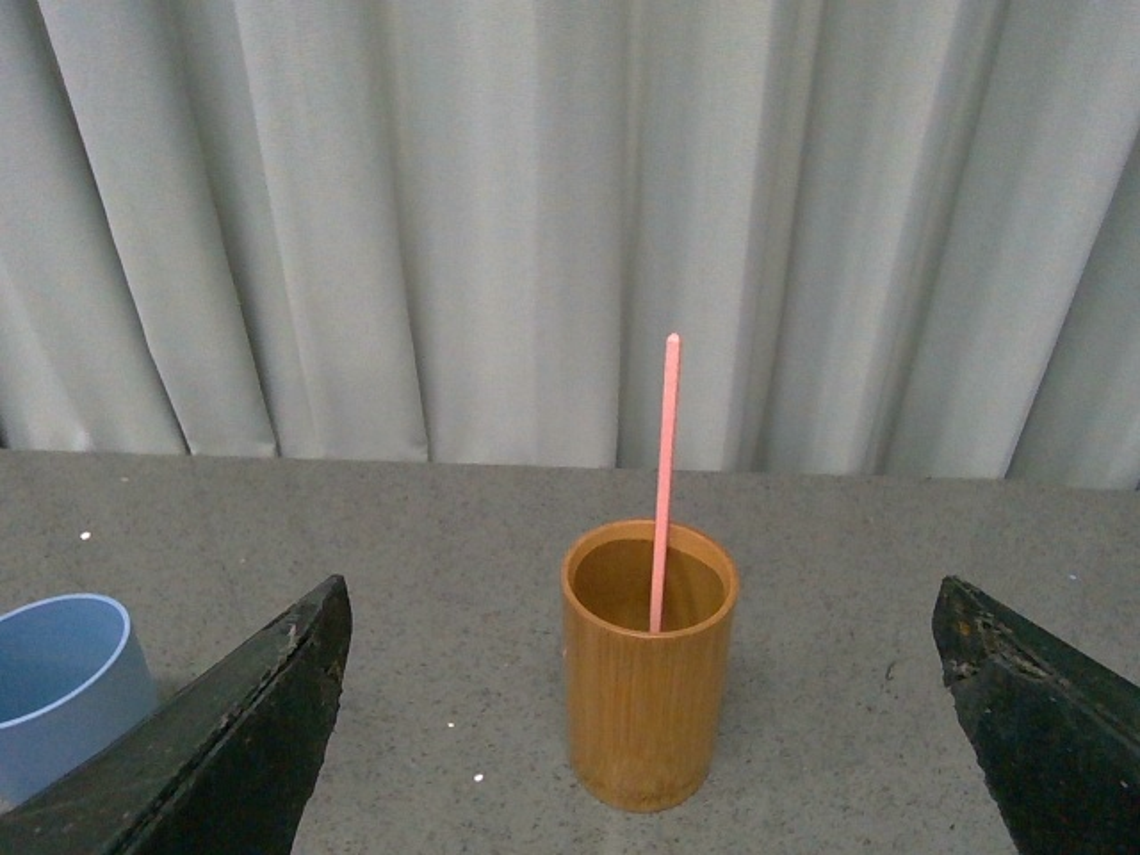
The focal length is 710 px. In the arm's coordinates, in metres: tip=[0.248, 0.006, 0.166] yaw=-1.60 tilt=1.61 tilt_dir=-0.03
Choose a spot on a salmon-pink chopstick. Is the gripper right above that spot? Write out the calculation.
Salmon-pink chopstick: pixel (674, 339)
Going straight down, the gripper lands: below the image
Gap right in the image ≈ 0.041 m
Gap up in the image ≈ 0.257 m
Image right, in the arm's axes = (cos(yaw), sin(yaw)) = (cos(-1.60), sin(-1.60)) = (-0.029, -1.000)
Image up, in the arm's axes = (-sin(yaw), cos(yaw)) = (1.000, -0.029)
Move = gap right · image right + gap up · image up = 0.041 · (-0.029, -1.000) + 0.257 · (1.000, -0.029) = (0.256, -0.048) m
New position = tip + move = (0.248, 0.006) + (0.256, -0.048) = (0.504, -0.042) m
Distance to move = √(0.256² + (-0.048)²) = 0.260 m
Lined up (within 0.02 m)? 0.260 ≥ 0.02, so no
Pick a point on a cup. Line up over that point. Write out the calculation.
Cup: pixel (643, 690)
Going straight down, the gripper lands: below the image
Gap right in the image ≈ 0.019 m
Gap up in the image ≈ 0.148 m
Image right, in the arm's axes = (cos(yaw), sin(yaw)) = (cos(-1.60), sin(-1.60)) = (-0.029, -1.000)
Image up, in the arm's axes = (-sin(yaw), cos(yaw)) = (1.000, -0.029)
Move = gap right · image right + gap up · image up = 0.019 · (-0.029, -1.000) + 0.148 · (1.000, -0.029) = (0.147, -0.023) m
New position = tip + move = (0.248, 0.006) + (0.147, -0.023) = (0.395, -0.017) m
Distance to move = √(0.147² + (-0.023)²) = 0.149 m
Lined up before moving (within 0.02 m)? 0.149 ≥ 0.02, so no
